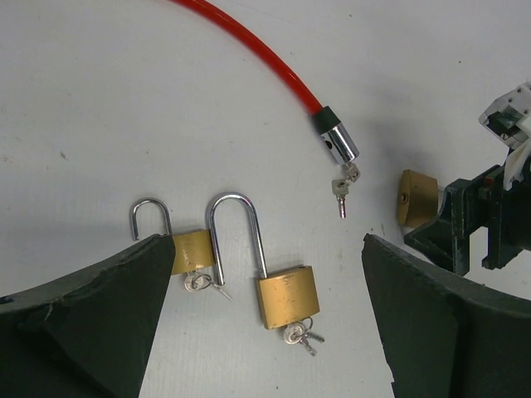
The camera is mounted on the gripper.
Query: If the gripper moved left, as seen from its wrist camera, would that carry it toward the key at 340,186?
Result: no
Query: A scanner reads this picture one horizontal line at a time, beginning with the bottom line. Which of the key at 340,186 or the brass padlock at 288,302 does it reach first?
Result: the brass padlock
